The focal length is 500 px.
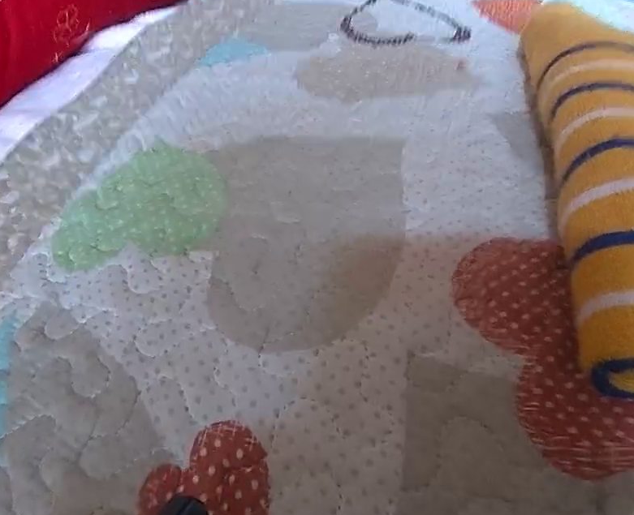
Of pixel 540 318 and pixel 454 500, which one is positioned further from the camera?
pixel 540 318

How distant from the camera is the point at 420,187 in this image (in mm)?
210

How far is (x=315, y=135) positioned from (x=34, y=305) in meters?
0.153

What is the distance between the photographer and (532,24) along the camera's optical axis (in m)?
0.267

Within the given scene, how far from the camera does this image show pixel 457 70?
30.2 centimetres

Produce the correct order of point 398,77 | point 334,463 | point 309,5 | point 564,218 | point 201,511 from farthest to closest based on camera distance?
point 309,5 > point 398,77 > point 564,218 > point 334,463 > point 201,511

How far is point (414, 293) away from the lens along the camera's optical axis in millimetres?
168

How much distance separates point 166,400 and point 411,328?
81 millimetres

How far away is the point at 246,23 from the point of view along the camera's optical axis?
385mm

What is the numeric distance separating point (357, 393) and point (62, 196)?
0.188 metres

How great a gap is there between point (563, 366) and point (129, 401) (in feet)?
0.453

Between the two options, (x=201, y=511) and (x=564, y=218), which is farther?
(x=564, y=218)

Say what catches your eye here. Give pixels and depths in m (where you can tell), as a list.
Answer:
- red blanket [22,22]
- quilt [298,379]: 0.147 m

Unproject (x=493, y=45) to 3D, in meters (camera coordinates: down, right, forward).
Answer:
(-0.166, 0.124, 0.339)

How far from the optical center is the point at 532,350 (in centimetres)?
14.4

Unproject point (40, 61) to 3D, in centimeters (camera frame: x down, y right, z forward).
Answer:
(-18.8, -25.9, 38.4)

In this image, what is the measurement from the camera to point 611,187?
0.138 meters

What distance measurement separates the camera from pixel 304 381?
0.147 m
